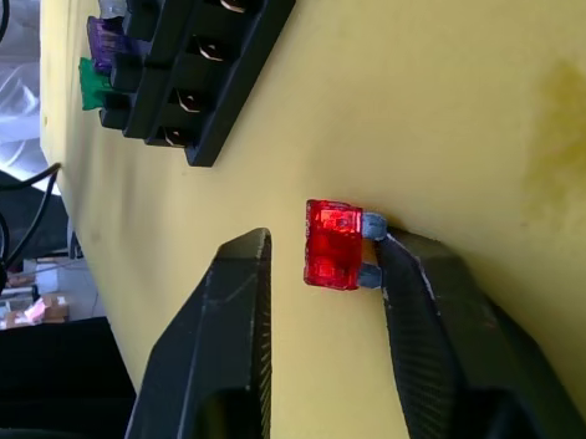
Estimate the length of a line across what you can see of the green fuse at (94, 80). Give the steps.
Real size ~ 1.4 cm
Edges: (92, 62), (98, 107)
Apparent size = sqrt((98 - 92)**2 + (107 - 62)**2) = 45 px
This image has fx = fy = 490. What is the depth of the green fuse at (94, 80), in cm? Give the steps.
Depth = focal length * real size / apparent size = 490 * 1.4 / 45 = 15.2 cm
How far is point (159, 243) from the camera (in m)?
0.206
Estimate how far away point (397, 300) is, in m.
0.084
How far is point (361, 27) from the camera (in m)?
0.098
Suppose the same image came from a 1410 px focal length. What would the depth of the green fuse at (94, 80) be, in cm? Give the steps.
Depth = focal length * real size / apparent size = 1410 * 1.4 / 45 = 43.9 cm
